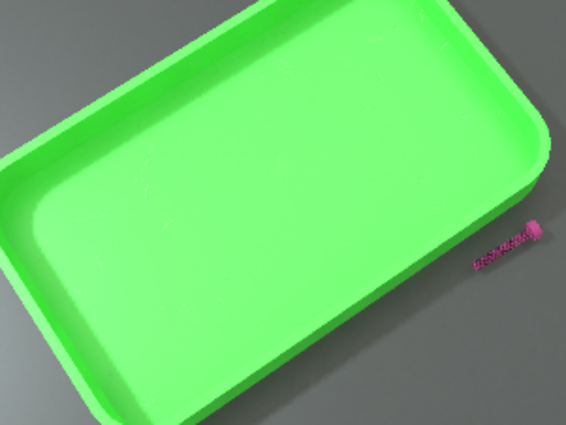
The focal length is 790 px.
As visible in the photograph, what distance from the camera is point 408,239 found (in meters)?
0.233

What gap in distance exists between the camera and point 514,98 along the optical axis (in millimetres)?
232

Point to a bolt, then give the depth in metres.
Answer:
(529, 234), 0.228 metres

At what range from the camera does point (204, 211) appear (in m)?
0.242

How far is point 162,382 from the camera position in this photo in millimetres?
226

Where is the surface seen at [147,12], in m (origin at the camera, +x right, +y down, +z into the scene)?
(-0.043, -0.064, 0.271)

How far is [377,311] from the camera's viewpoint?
22.9 cm

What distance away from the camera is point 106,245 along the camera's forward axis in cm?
24.2

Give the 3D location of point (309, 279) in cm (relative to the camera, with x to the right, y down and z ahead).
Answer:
(0.8, 2.0, 23.2)

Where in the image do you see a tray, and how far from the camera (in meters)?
(258, 188), 0.243 meters

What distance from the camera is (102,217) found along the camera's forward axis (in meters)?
0.245

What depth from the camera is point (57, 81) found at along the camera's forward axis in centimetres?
26.6
